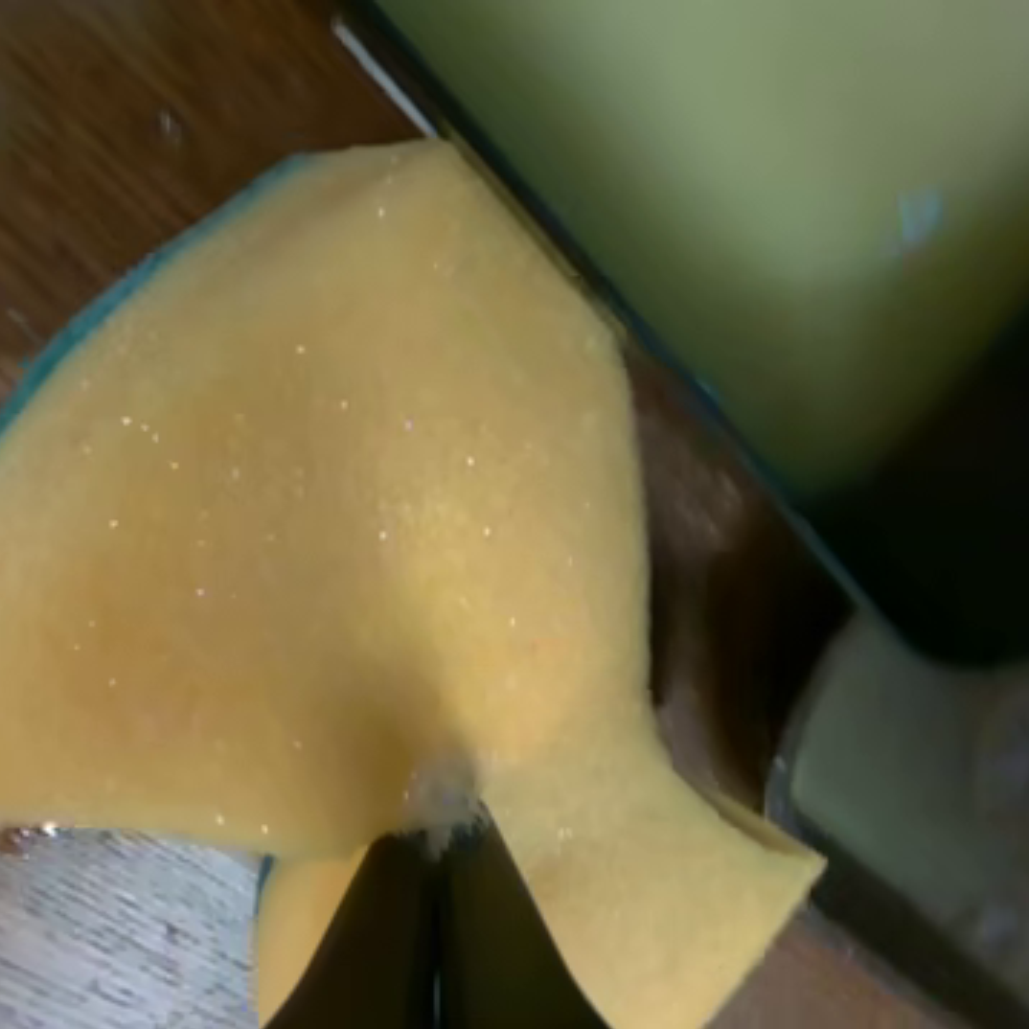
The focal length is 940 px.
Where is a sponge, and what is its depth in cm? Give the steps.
Location: (280, 602)
Edges: (321, 857), (494, 195)
Size in the image = sqrt((494 - 321)^2 + (857 - 195)^2) = 684 px
Real size: about 8.8 cm
Distance = focal length * real size / size in the image = 940 * 8.8 / 684 = 12.1 cm
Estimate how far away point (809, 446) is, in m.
0.137
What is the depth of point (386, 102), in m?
0.106
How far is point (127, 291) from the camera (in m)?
0.105
